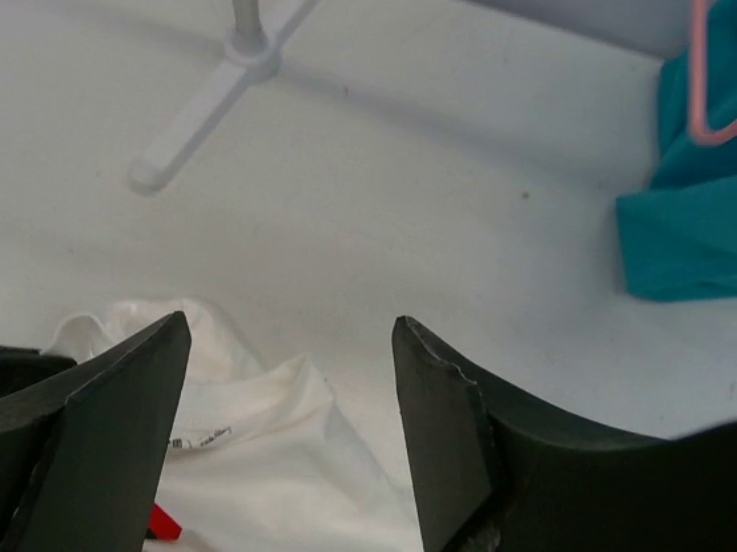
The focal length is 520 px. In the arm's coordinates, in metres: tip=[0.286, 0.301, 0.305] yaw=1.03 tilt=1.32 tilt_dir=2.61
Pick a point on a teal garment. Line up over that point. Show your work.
Teal garment: pixel (676, 225)
Spot straight below the gripper: (308, 421)
Gap right in the image ≈ 0.262 m
Gap up in the image ≈ 0.137 m
Image right, in the arm's axes = (cos(yaw), sin(yaw)) = (cos(1.03), sin(1.03)) = (0.515, 0.857)
Image up, in the arm's axes = (-sin(yaw), cos(yaw)) = (-0.857, 0.515)
Move = gap right × image right + gap up × image up = 0.262 × (0.515, 0.857) + 0.137 × (-0.857, 0.515) = (0.018, 0.295) m
New position = tip + move = (0.286, 0.301) + (0.018, 0.295) = (0.304, 0.596) m
Length of the move = √(0.018² + 0.295²) = 0.296 m
Lined up already (within 0.02 m)? 0.296 ≥ 0.02, so no
